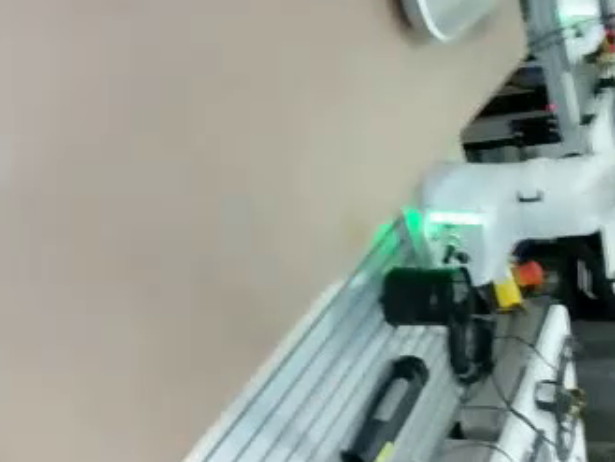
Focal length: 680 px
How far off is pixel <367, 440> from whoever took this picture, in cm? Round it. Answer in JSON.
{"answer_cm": 79}
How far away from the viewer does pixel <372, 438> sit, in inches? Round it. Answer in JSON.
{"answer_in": 31}
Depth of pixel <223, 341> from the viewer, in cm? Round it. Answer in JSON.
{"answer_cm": 42}
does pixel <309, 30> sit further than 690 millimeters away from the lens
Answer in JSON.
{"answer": false}
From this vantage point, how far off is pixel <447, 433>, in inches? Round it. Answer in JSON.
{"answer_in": 39}
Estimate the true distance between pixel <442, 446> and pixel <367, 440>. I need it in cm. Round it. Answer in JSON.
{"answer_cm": 24}
